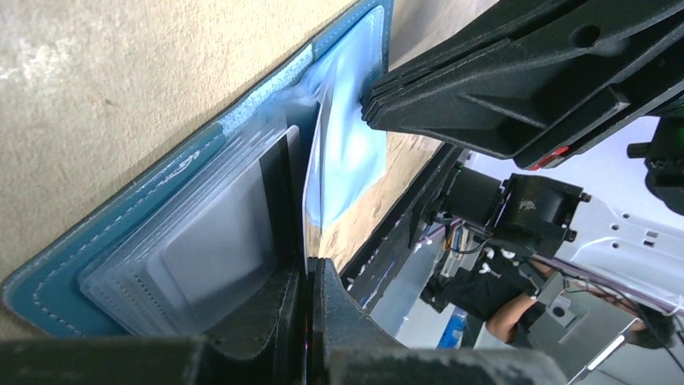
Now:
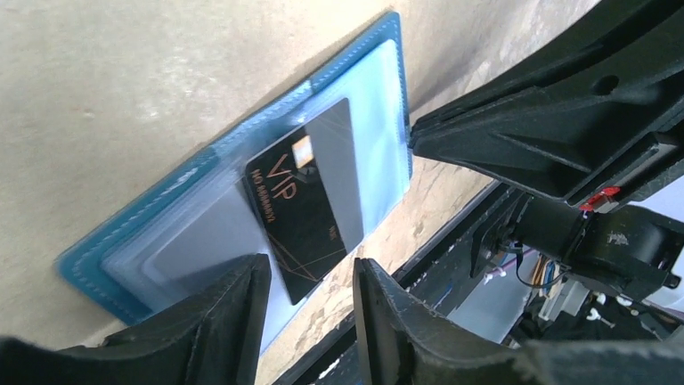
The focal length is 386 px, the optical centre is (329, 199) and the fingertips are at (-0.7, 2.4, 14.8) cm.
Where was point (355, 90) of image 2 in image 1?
[348, 59]
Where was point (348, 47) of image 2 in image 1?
[347, 12]
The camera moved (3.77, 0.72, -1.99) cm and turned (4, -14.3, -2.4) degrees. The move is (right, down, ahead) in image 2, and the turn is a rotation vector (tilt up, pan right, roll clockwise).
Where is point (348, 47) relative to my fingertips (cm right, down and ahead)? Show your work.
Same point in image 1: (347, 12)
Lens distortion: small
Corrected for the turn = (347, 12) rotated by (-4, 14.3, 2.4) degrees = (452, 40)
Disparity in x = 452 - 348 = 104 px
Pixels from centre = 452 - 329 = 123 px
Depth = (focal length * move right - pixels from centre * move ahead) / disparity = (386 * 3.77 - 123 * (-1.99)) / 104 = (1455.22 - (-244.77)) / 104 = 1699.99 / 104 = 16.3 cm
Right of the camera = (x - centre x) * depth / focal length = (348 - 329) * 16.3 / 386 = 0.8 cm
Down from the camera = (y - centre y) * depth / focal length = (47 - 199) * 16.3 / 386 = -6.4 cm
Offset = (right, down, depth) - fingertips = (0.8, -6.4, 16.3) - (-0.7, 2.4, 14.8) = (1.5, -8.8, 1.5) cm
Would the fingertips close on that exact spot? no
